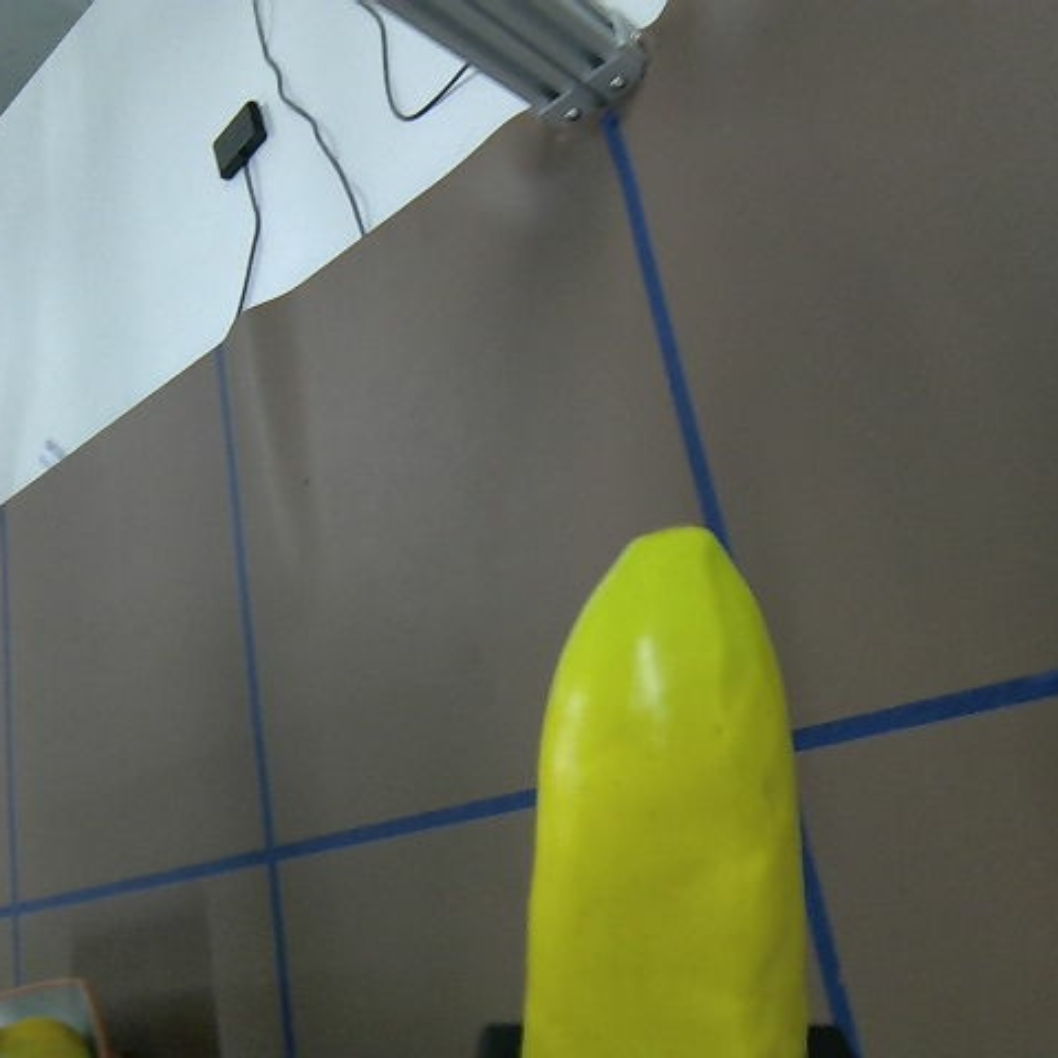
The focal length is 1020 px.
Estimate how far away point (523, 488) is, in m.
0.594
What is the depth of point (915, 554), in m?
0.444
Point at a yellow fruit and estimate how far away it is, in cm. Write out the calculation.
Position in the image: (668, 926)
Edge pixels: (538, 793), (794, 793)
Size in the image = 794 - 538 = 256 px
Actual size ≈ 3.5 cm
Depth = focal length × actual size / size in the image = 1020 × 3.5 / 256 = 13.9 cm
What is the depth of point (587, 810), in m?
0.135
